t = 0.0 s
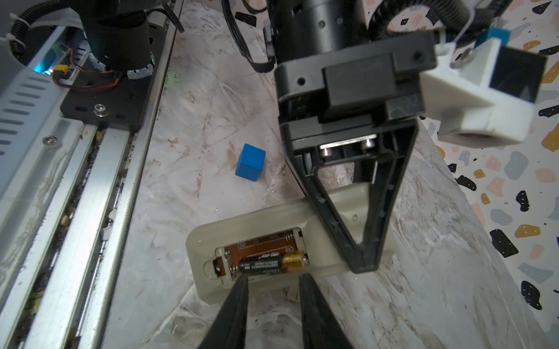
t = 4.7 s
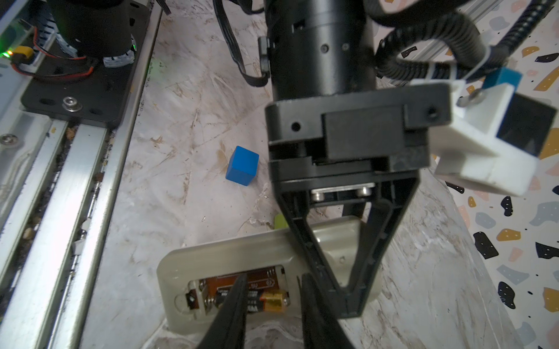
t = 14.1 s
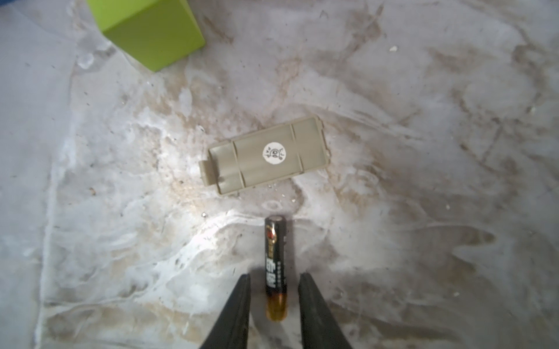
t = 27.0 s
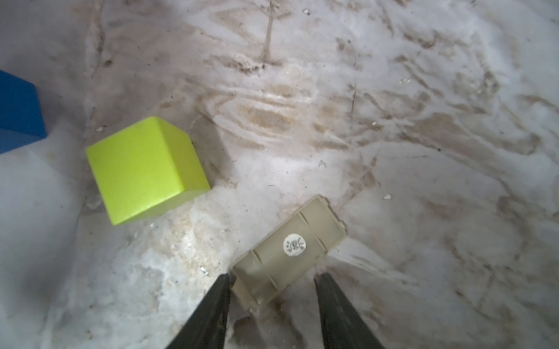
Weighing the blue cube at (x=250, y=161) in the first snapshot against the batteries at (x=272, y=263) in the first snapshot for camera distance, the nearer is the batteries.
